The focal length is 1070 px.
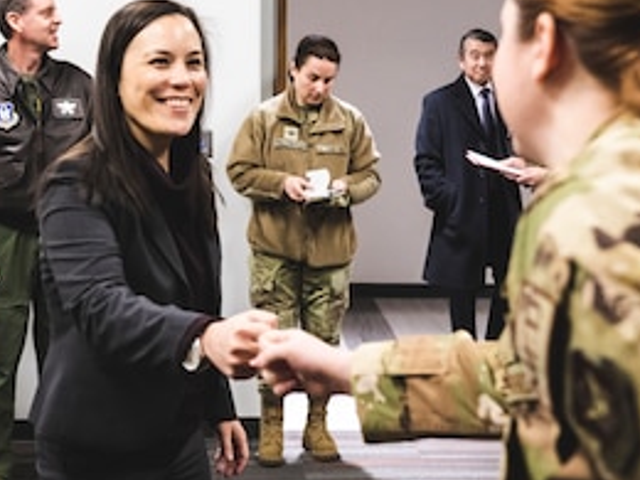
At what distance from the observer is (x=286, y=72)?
431 cm

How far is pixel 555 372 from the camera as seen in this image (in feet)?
2.61

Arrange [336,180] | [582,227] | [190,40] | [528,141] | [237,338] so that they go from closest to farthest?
[582,227] → [528,141] → [237,338] → [190,40] → [336,180]

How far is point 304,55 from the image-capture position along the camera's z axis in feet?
12.7

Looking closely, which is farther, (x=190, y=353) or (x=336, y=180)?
(x=336, y=180)

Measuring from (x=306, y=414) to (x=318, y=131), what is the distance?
1191 mm

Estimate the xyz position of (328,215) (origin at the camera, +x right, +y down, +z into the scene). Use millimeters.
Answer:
(30, -93, 3961)

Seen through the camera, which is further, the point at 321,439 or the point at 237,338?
the point at 321,439

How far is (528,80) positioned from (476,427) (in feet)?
1.16

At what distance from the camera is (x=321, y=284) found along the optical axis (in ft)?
13.1

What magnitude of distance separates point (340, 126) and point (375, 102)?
321 cm

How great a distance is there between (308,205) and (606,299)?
322cm

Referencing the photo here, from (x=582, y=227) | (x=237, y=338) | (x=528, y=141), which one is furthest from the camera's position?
(x=237, y=338)

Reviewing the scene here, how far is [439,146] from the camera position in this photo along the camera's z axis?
175 inches

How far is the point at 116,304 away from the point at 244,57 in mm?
2846

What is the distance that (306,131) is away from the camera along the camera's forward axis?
395cm

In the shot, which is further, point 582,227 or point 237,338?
point 237,338

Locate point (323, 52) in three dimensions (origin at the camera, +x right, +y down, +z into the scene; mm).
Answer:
(12, -681, 3866)

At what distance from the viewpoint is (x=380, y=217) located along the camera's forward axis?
7291mm

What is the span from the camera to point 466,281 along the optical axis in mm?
4380

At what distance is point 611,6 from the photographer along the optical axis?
886mm

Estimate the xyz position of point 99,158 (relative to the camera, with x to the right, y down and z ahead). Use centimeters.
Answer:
(-33, -12, 158)

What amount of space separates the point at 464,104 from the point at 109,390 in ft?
10.4
